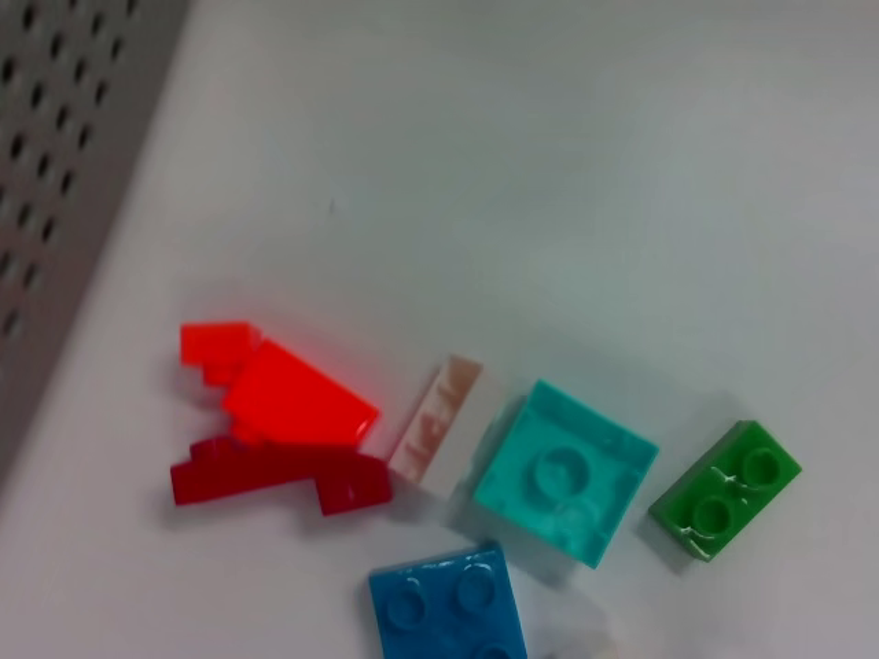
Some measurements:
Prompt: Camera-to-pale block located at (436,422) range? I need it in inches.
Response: Roughly 7.7 inches.

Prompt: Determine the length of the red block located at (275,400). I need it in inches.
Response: I'd put the red block located at (275,400) at 1.1 inches.

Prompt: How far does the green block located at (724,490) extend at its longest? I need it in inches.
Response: I'd say 1.3 inches.

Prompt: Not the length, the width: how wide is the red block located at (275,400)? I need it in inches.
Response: It measures about 0.7 inches.

